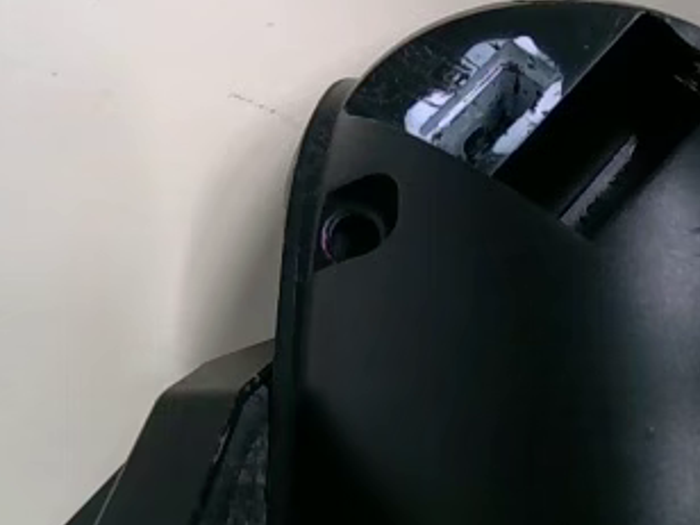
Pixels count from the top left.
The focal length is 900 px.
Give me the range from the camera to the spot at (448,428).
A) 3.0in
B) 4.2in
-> A
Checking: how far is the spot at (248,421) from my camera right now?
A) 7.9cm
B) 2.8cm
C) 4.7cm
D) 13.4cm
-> A
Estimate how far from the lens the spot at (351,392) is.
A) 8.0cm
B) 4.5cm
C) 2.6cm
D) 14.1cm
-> A
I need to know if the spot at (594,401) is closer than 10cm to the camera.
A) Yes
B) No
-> A
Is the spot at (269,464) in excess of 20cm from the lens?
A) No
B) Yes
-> A
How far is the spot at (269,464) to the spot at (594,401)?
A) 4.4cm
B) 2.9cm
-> B
